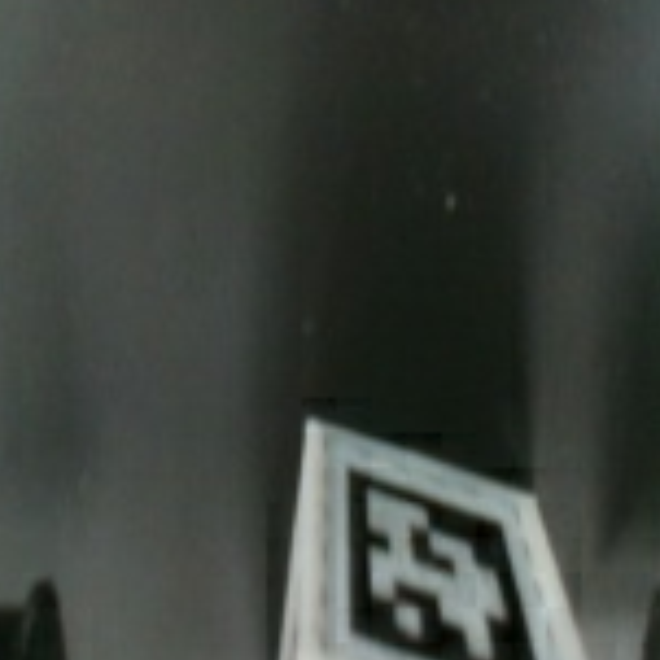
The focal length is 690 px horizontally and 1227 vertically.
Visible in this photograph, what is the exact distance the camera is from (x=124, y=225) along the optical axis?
0.085 m

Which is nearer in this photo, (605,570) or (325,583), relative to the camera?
(325,583)

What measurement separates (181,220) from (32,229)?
0.019m

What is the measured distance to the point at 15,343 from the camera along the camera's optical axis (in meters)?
0.088

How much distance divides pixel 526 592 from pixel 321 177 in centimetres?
3.6

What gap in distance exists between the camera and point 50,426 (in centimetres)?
9.0

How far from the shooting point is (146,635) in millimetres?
97

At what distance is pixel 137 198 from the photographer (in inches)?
3.34

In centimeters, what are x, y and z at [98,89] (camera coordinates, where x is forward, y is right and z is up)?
(8.2, -2.8, 1.6)

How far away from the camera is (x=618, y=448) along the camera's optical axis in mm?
93

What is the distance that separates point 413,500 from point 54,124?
51 millimetres

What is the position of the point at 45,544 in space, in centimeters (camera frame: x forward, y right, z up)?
(9.4, -3.9, -1.6)

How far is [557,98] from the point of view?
0.084 meters

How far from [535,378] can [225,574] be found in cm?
4.4

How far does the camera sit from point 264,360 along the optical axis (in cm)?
8.9

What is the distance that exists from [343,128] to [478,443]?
0.030 metres

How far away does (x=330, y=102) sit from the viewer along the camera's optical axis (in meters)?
0.083

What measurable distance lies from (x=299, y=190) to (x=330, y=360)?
13mm

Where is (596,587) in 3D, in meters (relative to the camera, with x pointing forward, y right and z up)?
(0.097, 0.036, -0.020)
